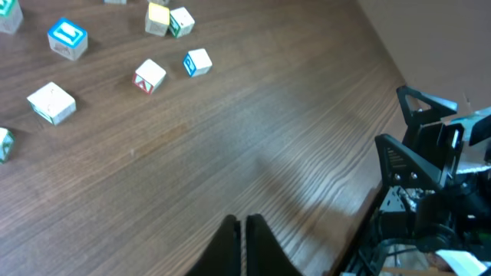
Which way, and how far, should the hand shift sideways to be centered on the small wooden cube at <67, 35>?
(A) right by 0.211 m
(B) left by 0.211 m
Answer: B
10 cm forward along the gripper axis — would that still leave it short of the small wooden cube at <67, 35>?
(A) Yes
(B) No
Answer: A
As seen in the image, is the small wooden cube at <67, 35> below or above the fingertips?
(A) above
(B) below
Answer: A
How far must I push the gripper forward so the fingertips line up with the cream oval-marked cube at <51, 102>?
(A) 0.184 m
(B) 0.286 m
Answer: A
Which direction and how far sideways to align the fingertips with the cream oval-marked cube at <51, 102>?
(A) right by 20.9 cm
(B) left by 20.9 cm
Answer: B
